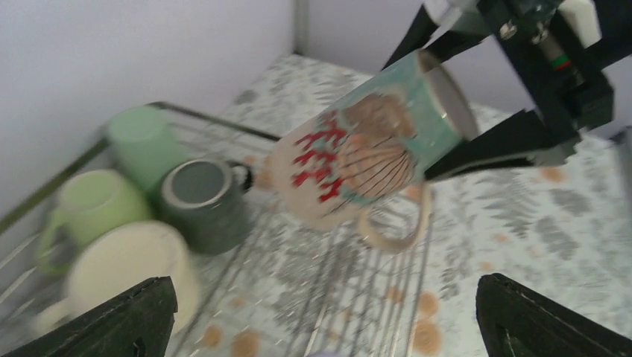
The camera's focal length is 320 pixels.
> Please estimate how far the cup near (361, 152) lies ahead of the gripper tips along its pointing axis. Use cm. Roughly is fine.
Roughly 12 centimeters ahead of the tips.
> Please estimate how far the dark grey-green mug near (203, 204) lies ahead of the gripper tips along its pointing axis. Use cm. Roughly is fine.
Roughly 22 centimeters ahead of the tips.
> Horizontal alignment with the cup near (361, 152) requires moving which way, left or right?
Right for the cup near (361, 152).
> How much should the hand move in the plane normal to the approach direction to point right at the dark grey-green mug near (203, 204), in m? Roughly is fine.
The in-plane displacement from the gripper axis to the dark grey-green mug near (203, 204) amounts to 0.12 meters left and 0.09 meters down.
